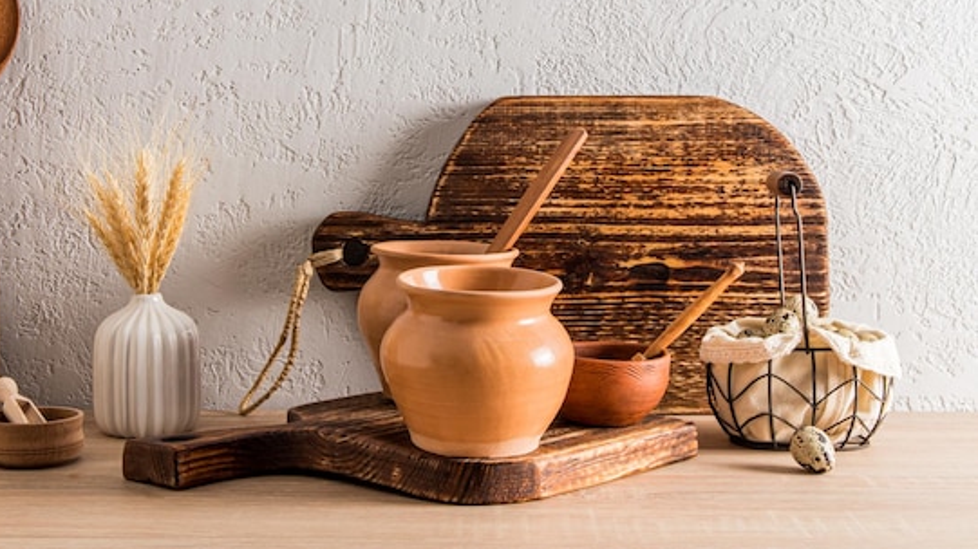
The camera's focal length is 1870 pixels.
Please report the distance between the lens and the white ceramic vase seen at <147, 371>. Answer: approx. 137.7 centimetres
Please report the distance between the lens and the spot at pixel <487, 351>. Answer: approx. 120.4 centimetres
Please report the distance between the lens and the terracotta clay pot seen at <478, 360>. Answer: approx. 120.2 centimetres
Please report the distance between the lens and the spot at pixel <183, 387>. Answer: approx. 138.5 centimetres
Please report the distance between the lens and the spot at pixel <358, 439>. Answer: approx. 126.4 centimetres
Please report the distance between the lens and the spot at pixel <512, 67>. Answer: approx. 146.4 centimetres
